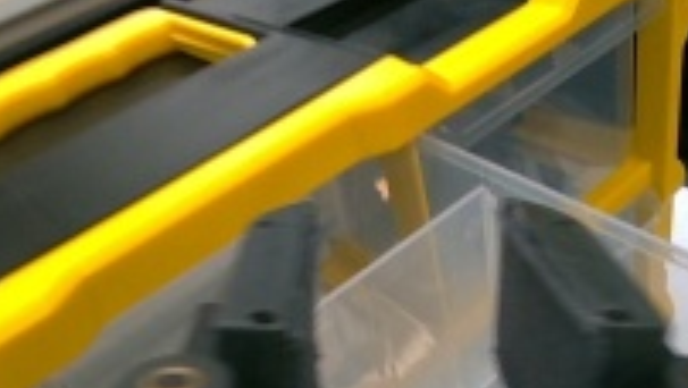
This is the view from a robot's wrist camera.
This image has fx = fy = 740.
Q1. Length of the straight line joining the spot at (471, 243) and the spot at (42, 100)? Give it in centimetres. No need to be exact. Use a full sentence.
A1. The distance separating the spot at (471, 243) and the spot at (42, 100) is roughly 16 centimetres.

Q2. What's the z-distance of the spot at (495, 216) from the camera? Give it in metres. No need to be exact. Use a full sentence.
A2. The spot at (495, 216) appears at a camera distance of 0.19 metres.

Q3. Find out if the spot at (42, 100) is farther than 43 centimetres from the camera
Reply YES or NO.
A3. NO.

